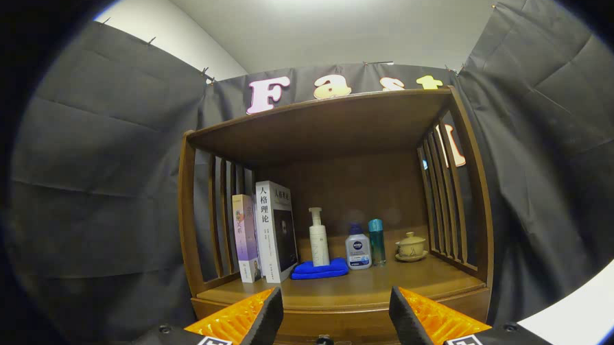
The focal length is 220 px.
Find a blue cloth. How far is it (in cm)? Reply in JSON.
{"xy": [304, 270], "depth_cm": 49.2}
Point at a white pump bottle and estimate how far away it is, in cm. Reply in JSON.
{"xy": [317, 229], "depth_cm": 55.6}
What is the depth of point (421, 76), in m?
1.36
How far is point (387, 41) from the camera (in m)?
1.94
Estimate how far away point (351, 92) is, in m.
1.26
